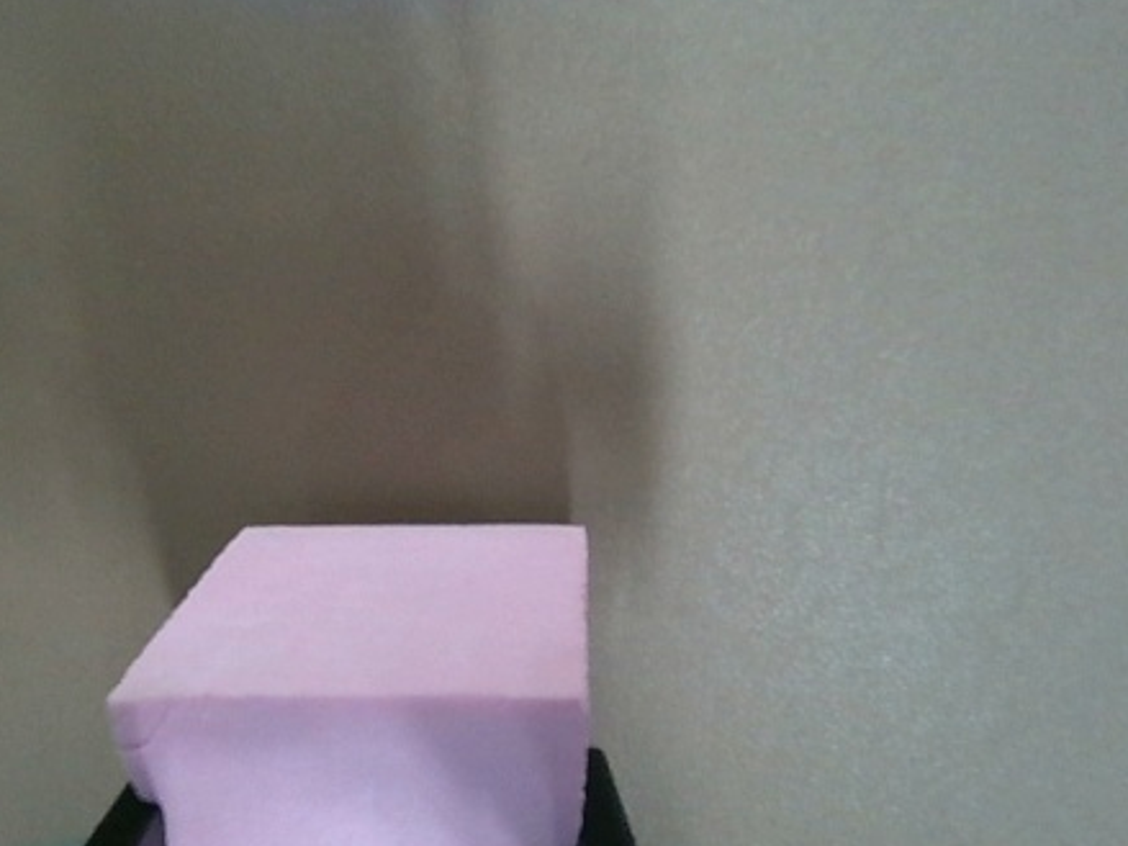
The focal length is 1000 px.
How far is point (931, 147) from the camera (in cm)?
15.6
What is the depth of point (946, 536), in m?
0.171
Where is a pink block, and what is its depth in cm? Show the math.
Pixel: (350, 723)
Opposite edges: (140, 790), (579, 790)
Size in pixels = 579 - 140 = 439 px
True size ~ 5.6 cm
Distance = focal length * true size / size in pixels = 1000 * 5.6 / 439 = 12.8 cm
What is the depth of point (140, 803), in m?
0.138
